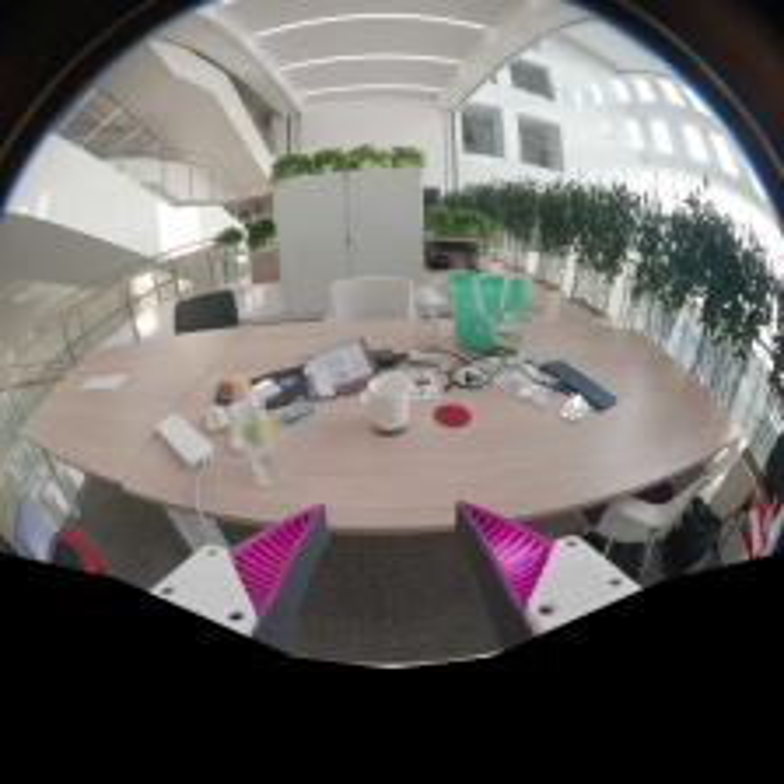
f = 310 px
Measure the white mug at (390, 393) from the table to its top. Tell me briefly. The white mug at (390, 393) stands 10.3 cm high.
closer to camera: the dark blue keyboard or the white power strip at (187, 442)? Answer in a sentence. In this photo, of the dark blue keyboard and the white power strip at (187, 442), the one closer to the camera is the white power strip.
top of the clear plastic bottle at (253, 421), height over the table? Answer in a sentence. Measured up from the table, the highest point of the clear plastic bottle at (253, 421) is at 18.4 cm.
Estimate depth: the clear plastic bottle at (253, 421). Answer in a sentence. Along the camera's viewing axis, the clear plastic bottle at (253, 421) is 46.1 cm out.
